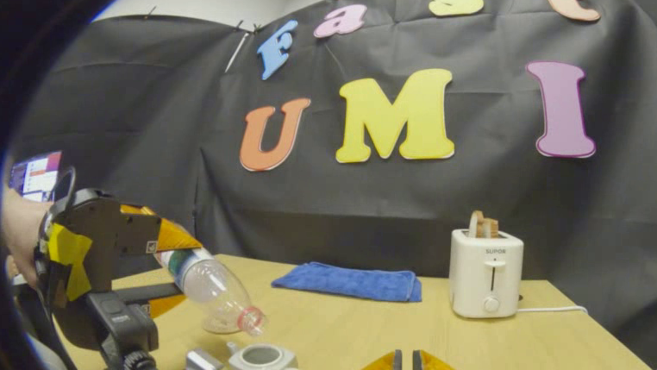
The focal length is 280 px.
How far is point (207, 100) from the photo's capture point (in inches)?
50.40

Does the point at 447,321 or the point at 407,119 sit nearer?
the point at 447,321

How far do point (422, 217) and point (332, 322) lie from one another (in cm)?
38.4

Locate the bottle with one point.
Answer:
(215, 290)

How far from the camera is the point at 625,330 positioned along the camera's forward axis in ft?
0.878

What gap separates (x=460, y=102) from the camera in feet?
2.098

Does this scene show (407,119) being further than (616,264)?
Yes

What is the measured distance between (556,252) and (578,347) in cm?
35.3

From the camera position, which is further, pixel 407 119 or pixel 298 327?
pixel 407 119

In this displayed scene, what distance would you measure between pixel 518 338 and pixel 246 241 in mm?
960

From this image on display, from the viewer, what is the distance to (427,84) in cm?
70.7

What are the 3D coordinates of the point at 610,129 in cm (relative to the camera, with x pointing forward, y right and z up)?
(37.5, 62.7, 20.1)

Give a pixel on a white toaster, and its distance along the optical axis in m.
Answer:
(485, 272), 0.378 m

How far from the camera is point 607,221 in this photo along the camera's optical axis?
379 mm

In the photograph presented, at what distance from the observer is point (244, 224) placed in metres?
1.024

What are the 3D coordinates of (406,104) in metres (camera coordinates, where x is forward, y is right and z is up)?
(0.739, 0.207, 0.268)

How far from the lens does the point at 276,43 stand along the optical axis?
1.200m

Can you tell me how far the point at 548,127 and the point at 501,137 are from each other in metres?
0.125

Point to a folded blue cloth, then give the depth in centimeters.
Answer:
(348,280), 62.3 centimeters

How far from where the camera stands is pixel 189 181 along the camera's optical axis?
1.187 metres
